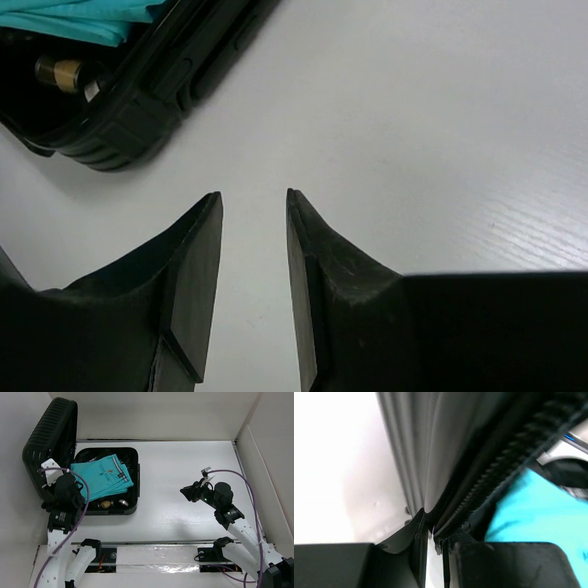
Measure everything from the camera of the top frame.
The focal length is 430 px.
I need to move sideways to line up with the luggage @ (212, 45), and the move is 4.5 centimetres left.
The forward distance from the fingertips along the tool axis to the luggage @ (212, 45) is 24.6 centimetres.
